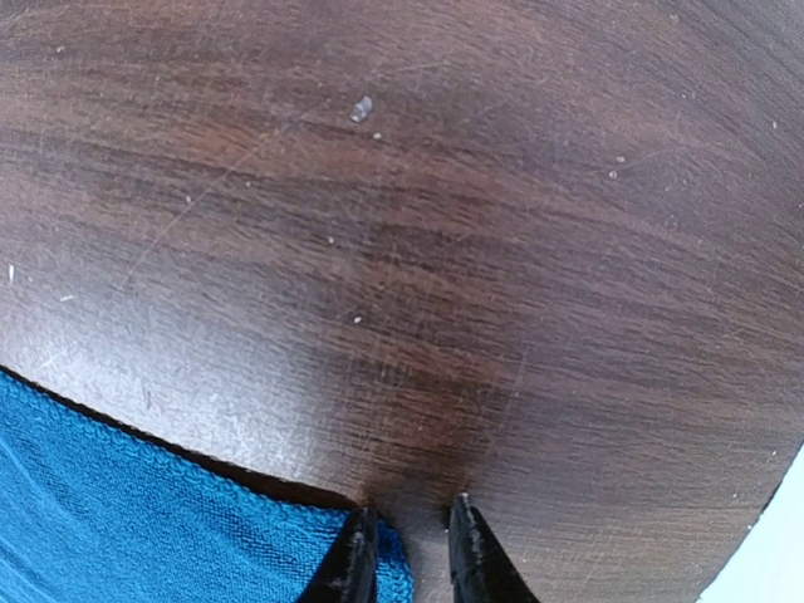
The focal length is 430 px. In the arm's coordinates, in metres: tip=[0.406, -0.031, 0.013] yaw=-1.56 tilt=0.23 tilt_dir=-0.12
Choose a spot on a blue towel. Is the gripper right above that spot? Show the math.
Blue towel: pixel (109, 520)
Going straight down, the gripper lands at: (414, 520)
Gap right in the picture ≈ -0.091 m
Gap up in the picture ≈ -0.010 m
Picture right, in the arm's axes = (cos(yaw), sin(yaw)) = (cos(-1.56), sin(-1.56)) = (0.011, -1.000)
Picture up, in the arm's axes = (-sin(yaw), cos(yaw)) = (1.000, 0.011)
Move = gap right × picture right + gap up × picture up = -0.091 × (0.011, -1.000) + (-0.010) × (1.000, 0.011) = (-0.011, 0.091) m
New position = tip + move = (0.406, -0.031) + (-0.011, 0.091) = (0.395, 0.060) m
Distance to move = √((-0.011)² + 0.091²) = 0.092 m
Lined up (within 0.02 m)? 0.092 ≥ 0.02, so no
